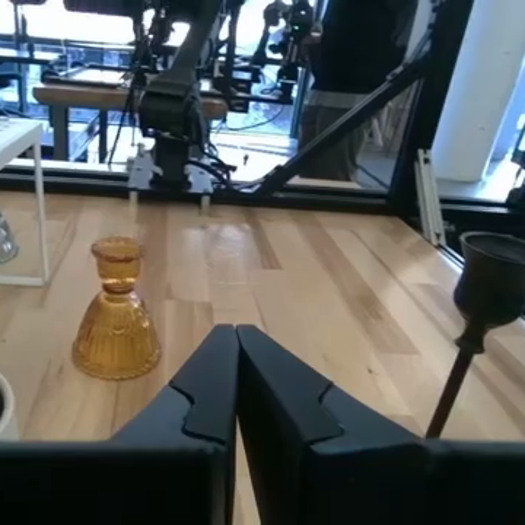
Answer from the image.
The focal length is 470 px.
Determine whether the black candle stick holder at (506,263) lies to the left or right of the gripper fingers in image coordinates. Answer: Right.
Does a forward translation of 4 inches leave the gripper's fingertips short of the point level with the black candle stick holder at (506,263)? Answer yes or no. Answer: No.
